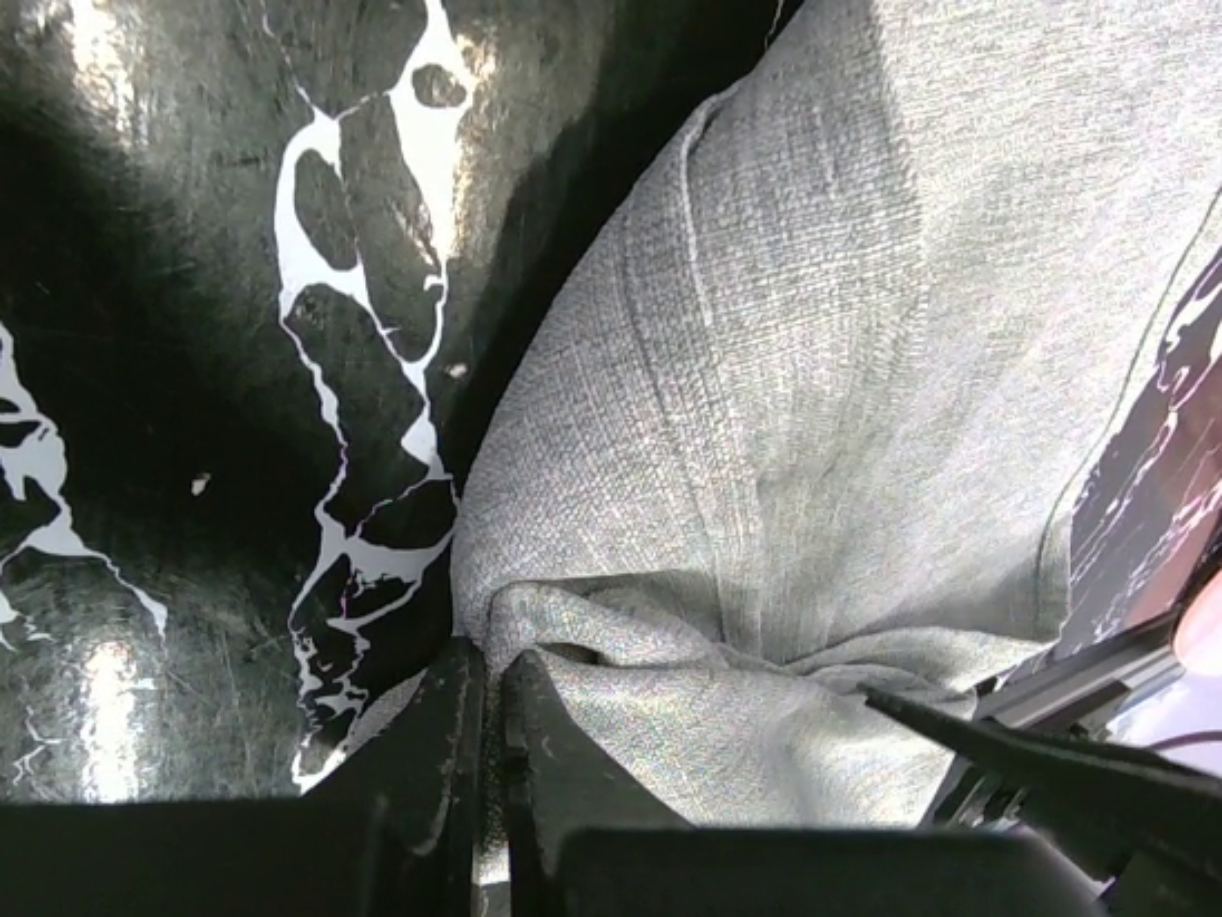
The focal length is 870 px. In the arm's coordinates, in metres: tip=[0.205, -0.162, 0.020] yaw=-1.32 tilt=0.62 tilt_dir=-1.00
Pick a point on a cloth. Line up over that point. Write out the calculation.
Cloth: pixel (808, 413)
Going straight down, the gripper lands at: (500, 656)
Error right in the picture ≈ 0.069 m
Error up in the picture ≈ 0.026 m
Picture right, in the arm's axes = (cos(yaw), sin(yaw)) = (cos(-1.32), sin(-1.32)) = (0.248, -0.969)
Picture up, in the arm's axes = (-sin(yaw), cos(yaw)) = (0.969, 0.248)
Move = error right × picture right + error up × picture up = 0.069 × (0.248, -0.969) + 0.026 × (0.969, 0.248) = (0.042, -0.060) m
Goal = tip + move = (0.205, -0.162) + (0.042, -0.060) = (0.247, -0.222) m
Distance to move = √(0.042² + (-0.060)²) = 0.073 m
Already lined up (within 0.02 m)? 0.073 ≥ 0.02, so no
